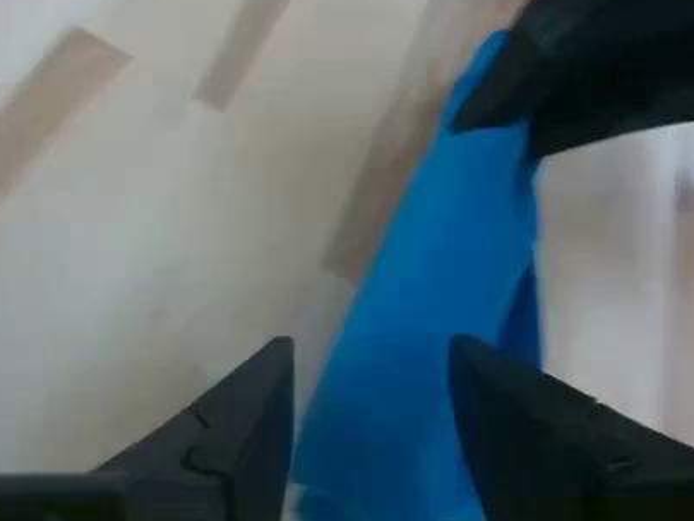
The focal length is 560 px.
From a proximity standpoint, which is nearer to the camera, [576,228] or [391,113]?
[391,113]

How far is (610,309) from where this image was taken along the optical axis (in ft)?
0.689

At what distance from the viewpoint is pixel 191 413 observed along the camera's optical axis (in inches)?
2.82

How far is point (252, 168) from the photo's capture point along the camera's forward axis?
154 mm

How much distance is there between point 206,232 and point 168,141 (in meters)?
0.027

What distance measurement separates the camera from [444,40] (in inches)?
8.39

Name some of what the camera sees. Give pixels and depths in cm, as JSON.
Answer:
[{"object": "blue towel", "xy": [429, 360], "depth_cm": 13.5}]

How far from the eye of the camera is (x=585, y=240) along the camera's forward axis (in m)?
0.216

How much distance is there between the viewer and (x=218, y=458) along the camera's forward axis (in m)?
0.060

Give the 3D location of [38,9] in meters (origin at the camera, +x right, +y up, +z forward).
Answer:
(-0.080, 0.065, 0.138)

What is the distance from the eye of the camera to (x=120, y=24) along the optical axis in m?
0.148

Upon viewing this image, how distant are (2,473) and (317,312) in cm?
8.0

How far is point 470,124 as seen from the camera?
0.173 m

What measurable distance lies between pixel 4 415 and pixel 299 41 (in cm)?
13.4

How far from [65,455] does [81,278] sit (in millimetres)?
38

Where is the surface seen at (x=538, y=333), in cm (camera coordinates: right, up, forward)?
(5.7, -2.2, 17.2)

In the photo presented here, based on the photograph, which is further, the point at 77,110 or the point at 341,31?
the point at 341,31

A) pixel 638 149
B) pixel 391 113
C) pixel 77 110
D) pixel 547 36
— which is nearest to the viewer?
pixel 77 110
